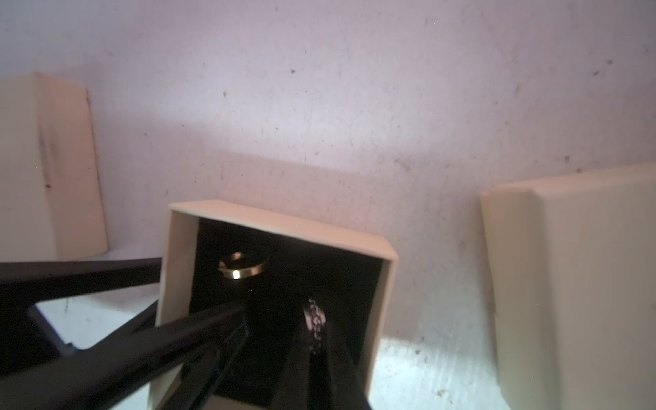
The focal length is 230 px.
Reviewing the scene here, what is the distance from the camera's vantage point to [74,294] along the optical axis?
0.094 meters

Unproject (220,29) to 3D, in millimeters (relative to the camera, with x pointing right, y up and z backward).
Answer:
(-49, 82, -116)

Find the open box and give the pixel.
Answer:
(284, 227)

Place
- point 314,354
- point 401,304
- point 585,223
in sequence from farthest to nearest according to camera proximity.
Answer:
point 401,304
point 314,354
point 585,223

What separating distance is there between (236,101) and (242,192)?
4.3cm

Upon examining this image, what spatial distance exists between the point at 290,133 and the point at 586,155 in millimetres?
126

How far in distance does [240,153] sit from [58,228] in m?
0.103

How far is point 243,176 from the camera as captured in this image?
11.9 centimetres

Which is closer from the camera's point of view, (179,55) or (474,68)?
(474,68)

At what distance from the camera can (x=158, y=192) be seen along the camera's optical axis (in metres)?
0.128

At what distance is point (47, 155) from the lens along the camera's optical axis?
4.66 inches

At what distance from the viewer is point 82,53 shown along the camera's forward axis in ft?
0.426

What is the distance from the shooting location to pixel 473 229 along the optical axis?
0.103 metres

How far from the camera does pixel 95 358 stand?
62 millimetres

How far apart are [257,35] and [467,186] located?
0.392ft

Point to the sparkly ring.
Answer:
[316,322]

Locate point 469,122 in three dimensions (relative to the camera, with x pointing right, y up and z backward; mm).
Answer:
(67, 33, -101)

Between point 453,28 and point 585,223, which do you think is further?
point 453,28

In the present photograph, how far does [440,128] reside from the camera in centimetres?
10.2
